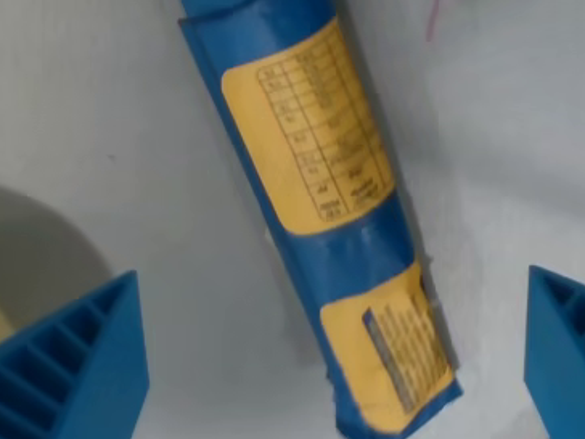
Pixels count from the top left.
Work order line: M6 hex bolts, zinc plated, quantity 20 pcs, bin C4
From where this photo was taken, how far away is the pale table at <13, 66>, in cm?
27.5cm, roughly.

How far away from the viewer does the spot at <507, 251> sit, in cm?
The spot at <507, 251> sits about 29.3cm away.

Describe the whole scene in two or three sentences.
A blue cylindrical object with two yellow-orange printed labels lies diagonally on a pale grey surface. Blue ribbed gripper fingers show at the left and right edges. A dark rounded shadow or shape is at the left, and a bit of pink shows near the top.

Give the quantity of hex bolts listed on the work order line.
20 pcs

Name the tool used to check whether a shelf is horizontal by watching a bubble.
A spirit level

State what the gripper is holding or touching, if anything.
The gripper doesn't appear to be holding or touching anything.

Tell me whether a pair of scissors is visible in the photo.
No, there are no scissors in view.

